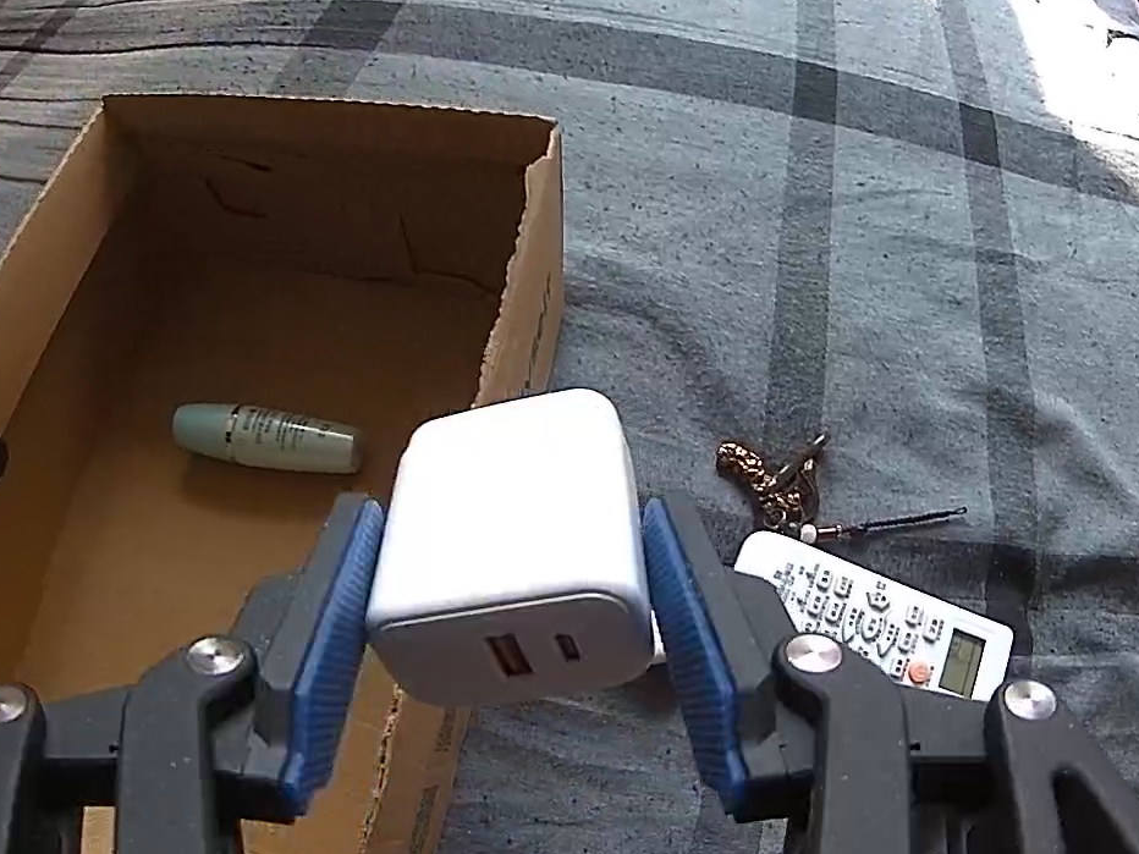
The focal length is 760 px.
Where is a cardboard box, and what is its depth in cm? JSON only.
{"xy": [531, 253], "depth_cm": 24.3}
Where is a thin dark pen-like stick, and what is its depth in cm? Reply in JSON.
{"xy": [897, 522], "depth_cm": 28.8}
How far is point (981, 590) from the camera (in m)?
0.274
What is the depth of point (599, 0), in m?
0.482
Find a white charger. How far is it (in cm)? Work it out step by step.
Pixel: (518, 546)
Endpoints: (373, 572), (640, 531)
Size in the image = √((640 - 373)² + (572 - 531)²) = 270 px
Physical size ≈ 4.0 cm
Distance = focal length · physical size / size in the image = 760 · 4.0 / 270 = 11.3 cm
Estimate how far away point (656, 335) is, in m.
0.348
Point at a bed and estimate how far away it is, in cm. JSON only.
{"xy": [775, 21], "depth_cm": 46.5}
